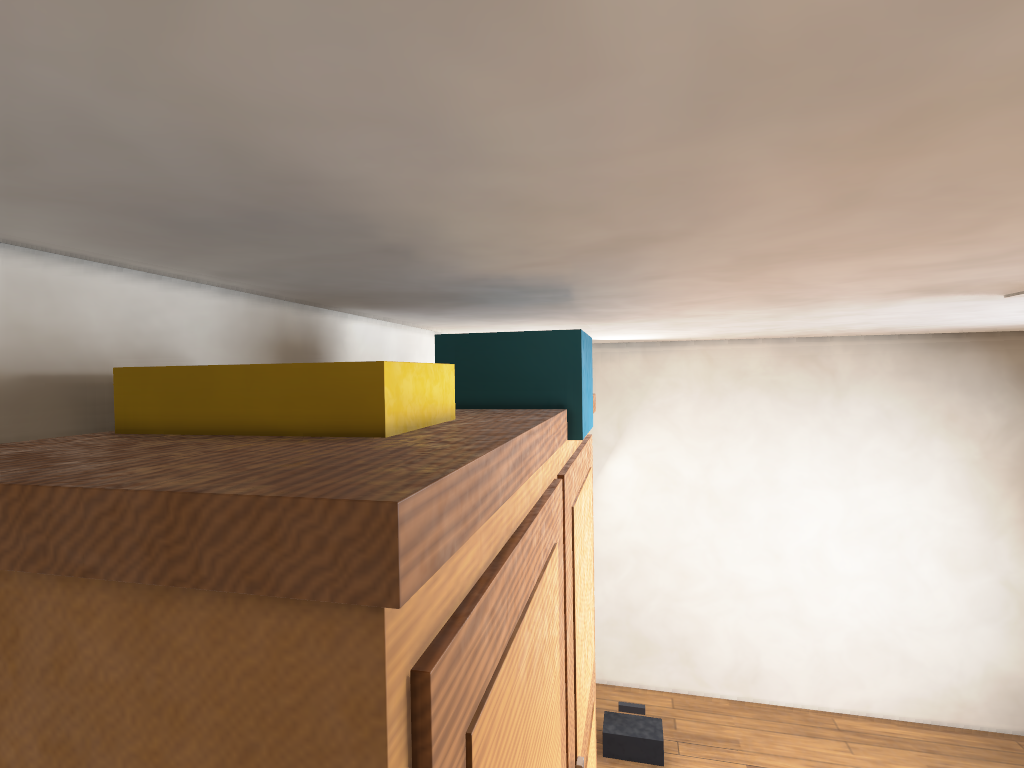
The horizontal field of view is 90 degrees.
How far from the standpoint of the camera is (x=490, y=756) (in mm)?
680

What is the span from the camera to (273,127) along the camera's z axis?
52.4 centimetres

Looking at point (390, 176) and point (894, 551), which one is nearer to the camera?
point (390, 176)

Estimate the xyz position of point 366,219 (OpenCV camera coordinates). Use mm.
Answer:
(-237, -268, 836)

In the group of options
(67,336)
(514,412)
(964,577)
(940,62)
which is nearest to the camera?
(940,62)

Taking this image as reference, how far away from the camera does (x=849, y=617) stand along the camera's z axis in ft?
13.29

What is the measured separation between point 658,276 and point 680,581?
370.4cm

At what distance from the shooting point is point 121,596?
0.53 meters

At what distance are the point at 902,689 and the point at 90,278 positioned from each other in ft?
18.11

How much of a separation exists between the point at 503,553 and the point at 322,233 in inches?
25.15

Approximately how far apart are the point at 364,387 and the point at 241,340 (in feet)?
2.76

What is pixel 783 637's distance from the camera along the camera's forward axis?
4.17m

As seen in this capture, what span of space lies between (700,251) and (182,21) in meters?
0.97

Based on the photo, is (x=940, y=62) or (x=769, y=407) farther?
(x=769, y=407)

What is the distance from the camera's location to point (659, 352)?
4.34m

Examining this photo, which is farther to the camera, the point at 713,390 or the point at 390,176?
the point at 713,390

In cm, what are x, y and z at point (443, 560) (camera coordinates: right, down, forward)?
(-7.0, 18.0, 52.2)

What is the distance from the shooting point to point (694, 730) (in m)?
3.92

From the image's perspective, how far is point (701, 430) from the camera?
14.033 ft

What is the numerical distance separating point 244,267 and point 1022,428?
509.9 cm

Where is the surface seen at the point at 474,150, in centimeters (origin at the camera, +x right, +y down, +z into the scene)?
(-4.3, -26.6, 58.5)

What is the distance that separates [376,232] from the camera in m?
0.91

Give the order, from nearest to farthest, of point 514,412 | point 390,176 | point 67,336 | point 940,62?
point 940,62, point 390,176, point 67,336, point 514,412
